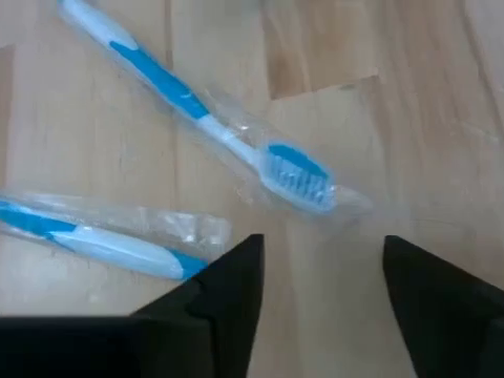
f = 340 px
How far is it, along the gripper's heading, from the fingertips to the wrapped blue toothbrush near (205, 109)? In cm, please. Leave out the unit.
5.0
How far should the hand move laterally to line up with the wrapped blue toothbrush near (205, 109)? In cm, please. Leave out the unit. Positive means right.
-4.7
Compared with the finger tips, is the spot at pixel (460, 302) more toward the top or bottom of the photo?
bottom
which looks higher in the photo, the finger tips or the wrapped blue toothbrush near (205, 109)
the wrapped blue toothbrush near (205, 109)
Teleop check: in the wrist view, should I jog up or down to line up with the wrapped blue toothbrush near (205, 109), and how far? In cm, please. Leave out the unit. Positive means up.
+3.7
